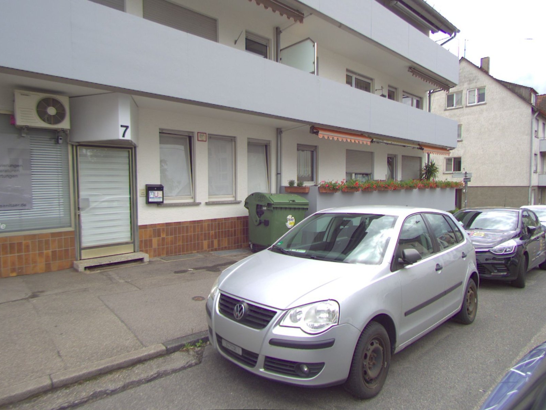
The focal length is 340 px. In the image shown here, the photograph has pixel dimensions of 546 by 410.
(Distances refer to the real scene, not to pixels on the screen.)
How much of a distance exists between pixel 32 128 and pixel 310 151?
299 inches

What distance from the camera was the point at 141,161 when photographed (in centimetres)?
692

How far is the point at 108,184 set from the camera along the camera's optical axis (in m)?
6.49

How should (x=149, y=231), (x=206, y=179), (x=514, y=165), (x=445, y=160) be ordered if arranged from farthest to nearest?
(x=445, y=160), (x=514, y=165), (x=206, y=179), (x=149, y=231)

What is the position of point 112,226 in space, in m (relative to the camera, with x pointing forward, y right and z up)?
(6.59, -3.23, -0.41)

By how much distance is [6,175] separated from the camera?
5.30m

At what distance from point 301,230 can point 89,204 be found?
173 inches

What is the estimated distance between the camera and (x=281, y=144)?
972 centimetres

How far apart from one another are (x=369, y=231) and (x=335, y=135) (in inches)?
214

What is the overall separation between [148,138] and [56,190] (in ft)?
6.71

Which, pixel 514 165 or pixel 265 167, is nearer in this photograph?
pixel 265 167

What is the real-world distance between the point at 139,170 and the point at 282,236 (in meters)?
4.12

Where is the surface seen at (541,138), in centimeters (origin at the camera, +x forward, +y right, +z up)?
(2808, 2097, 499)

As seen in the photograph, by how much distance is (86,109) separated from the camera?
577cm

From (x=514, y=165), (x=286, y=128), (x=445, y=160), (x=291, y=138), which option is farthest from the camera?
(x=445, y=160)

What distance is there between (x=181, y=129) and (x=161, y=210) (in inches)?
72.0

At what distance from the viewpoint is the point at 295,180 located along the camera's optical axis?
1027 centimetres

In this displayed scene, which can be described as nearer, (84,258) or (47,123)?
(47,123)

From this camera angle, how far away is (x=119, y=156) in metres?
6.63

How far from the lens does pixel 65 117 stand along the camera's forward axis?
544cm

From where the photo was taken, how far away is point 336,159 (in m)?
11.7

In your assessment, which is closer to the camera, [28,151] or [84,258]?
[28,151]

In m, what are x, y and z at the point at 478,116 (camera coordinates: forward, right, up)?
(28.61, 16.61, 6.88)
